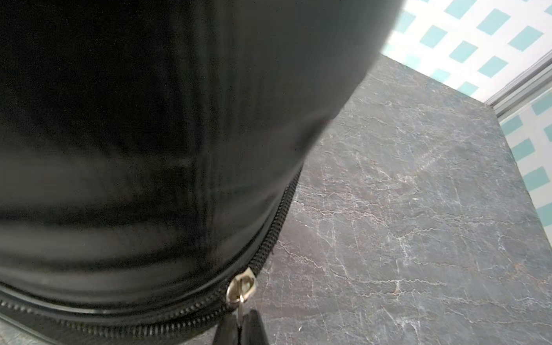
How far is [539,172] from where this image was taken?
482 millimetres

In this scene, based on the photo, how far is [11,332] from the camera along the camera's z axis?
0.425 ft

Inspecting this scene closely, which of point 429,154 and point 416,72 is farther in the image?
point 416,72

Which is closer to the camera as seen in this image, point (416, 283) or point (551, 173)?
point (416, 283)

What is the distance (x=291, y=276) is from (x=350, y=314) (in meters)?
0.056

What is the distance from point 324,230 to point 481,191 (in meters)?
0.265

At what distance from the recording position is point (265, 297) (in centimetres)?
20.1

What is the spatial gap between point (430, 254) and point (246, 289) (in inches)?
9.88

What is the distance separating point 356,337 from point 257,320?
0.165 meters

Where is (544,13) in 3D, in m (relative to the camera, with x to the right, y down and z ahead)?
(0.401, -0.222, 0.474)

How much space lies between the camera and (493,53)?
0.521m

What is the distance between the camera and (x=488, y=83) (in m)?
0.558

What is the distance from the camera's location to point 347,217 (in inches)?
10.95

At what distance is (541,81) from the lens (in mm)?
523

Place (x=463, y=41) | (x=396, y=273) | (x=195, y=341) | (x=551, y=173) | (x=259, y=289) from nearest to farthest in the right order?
(x=195, y=341) → (x=259, y=289) → (x=396, y=273) → (x=551, y=173) → (x=463, y=41)

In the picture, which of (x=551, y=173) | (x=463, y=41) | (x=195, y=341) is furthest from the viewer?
(x=463, y=41)

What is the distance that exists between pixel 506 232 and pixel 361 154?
20.2cm

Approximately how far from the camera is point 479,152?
0.446 meters

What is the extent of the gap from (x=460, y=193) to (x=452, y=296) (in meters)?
0.144

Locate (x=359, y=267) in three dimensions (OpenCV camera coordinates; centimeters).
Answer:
(7.4, 8.2, 25.1)

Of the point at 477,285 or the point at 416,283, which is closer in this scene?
the point at 416,283

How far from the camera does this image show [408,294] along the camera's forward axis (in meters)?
0.257

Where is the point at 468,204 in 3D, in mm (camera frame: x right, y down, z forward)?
(237, 39, 367)
